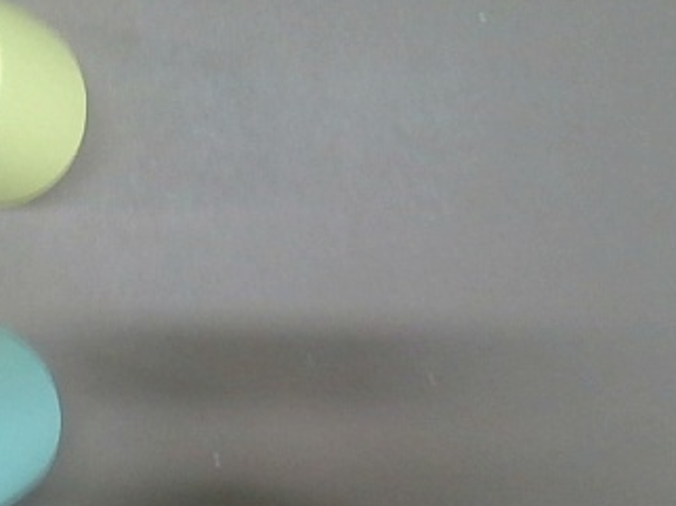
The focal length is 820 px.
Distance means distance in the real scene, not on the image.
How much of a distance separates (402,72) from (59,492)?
8.38 inches

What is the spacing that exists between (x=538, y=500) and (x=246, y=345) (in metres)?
0.132

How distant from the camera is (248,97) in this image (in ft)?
1.032

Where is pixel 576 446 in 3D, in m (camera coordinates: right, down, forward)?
(0.093, 0.077, 0.332)

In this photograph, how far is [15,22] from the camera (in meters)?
0.252

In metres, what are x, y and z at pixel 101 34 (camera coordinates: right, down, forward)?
(-0.091, -0.083, 0.308)

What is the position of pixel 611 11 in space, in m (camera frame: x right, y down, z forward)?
(0.101, -0.090, 0.330)

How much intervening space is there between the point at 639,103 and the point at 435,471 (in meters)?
0.162

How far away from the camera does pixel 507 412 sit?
1.077ft

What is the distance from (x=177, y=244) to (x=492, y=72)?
13.7cm

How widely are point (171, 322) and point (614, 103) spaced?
0.621ft

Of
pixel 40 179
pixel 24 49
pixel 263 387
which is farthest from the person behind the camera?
pixel 263 387

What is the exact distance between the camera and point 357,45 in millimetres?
319

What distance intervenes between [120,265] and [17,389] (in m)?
0.063

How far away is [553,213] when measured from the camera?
0.329 m

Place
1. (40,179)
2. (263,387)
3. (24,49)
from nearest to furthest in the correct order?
(24,49) → (40,179) → (263,387)

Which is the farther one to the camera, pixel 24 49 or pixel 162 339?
pixel 162 339

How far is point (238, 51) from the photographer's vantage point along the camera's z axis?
1.030 ft

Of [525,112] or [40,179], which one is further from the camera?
[525,112]

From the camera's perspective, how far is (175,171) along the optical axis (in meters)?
0.312

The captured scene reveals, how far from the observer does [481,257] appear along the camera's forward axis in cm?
32.6

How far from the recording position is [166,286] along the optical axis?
0.313m
